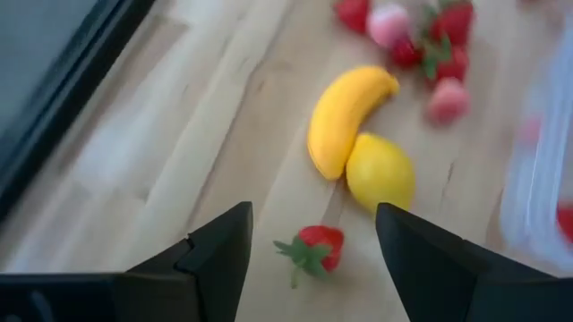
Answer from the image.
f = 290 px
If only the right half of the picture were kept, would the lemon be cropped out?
no
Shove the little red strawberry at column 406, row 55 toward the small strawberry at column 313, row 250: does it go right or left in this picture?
left
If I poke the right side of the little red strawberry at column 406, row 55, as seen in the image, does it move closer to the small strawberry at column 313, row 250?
yes
